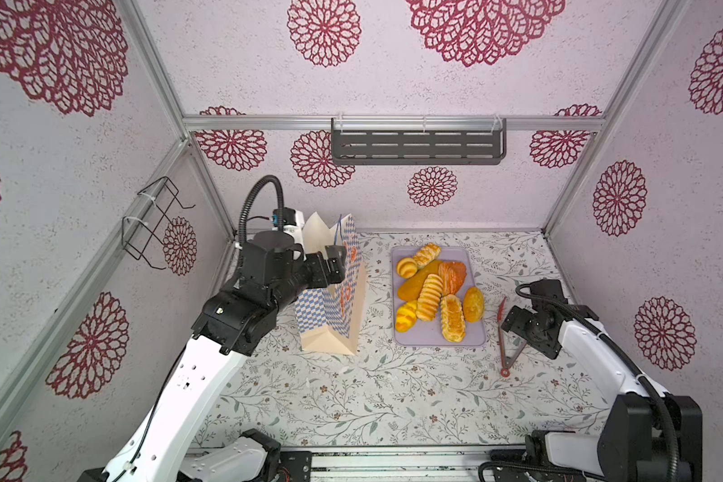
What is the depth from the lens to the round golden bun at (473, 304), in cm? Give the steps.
Edges: (473, 286), (473, 322)
True size ≈ 10.8 cm
Size in pixels = 322 − 286 = 36 px
Focal length ≈ 340 px
Distance from the camera = focal length × true size ÷ size in pixels = 340 × 10.8 ÷ 36 = 102.0 cm
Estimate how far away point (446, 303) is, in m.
0.989
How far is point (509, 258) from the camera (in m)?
1.162
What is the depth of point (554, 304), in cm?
63.2
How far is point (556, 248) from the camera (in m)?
1.254
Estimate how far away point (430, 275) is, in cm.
102.1
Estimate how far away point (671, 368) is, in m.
0.776
